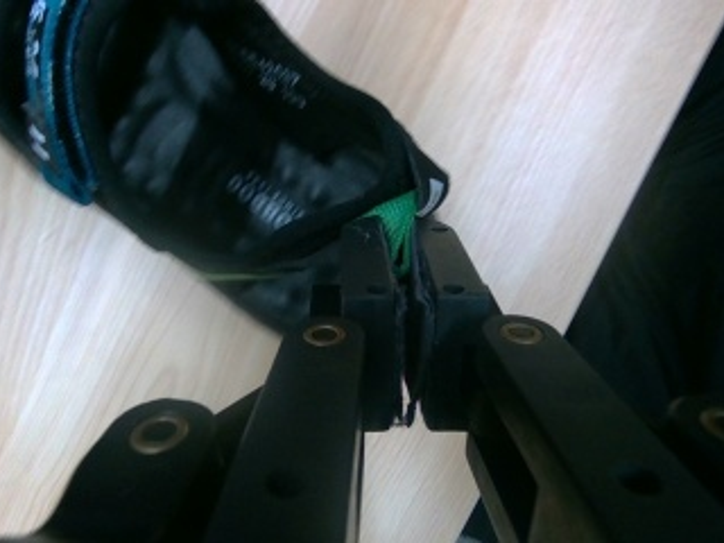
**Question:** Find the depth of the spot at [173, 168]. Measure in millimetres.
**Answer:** around 155 mm

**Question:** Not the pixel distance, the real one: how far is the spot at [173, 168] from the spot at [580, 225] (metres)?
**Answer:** around 0.141 m

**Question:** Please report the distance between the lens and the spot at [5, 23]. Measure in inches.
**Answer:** around 5.5 in

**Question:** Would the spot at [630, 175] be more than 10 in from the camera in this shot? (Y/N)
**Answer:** N

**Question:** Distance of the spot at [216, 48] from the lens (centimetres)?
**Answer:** around 14.6 cm

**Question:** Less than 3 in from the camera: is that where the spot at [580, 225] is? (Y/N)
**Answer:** N

